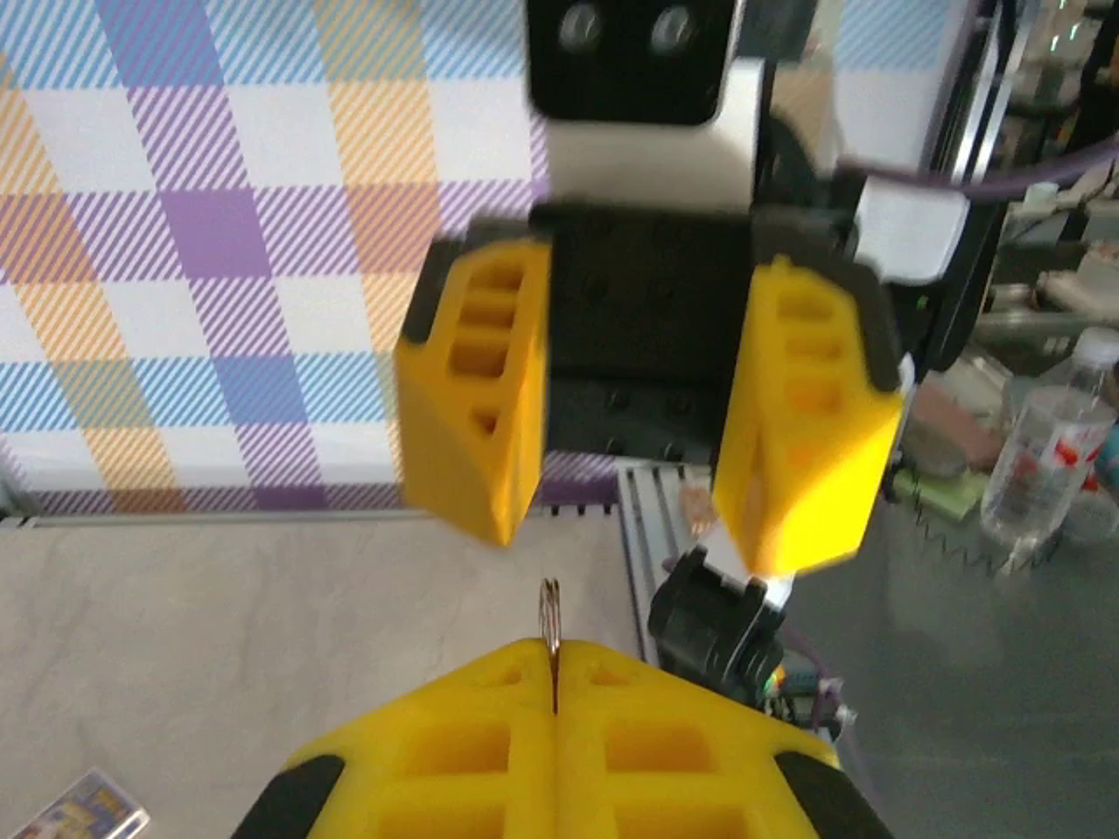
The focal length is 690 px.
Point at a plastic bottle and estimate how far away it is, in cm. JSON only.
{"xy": [1062, 427], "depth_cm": 61.1}
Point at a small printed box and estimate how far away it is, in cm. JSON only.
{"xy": [95, 808], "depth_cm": 47.7}
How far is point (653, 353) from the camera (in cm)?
17.2
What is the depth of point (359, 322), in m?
0.720
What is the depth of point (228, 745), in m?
0.534
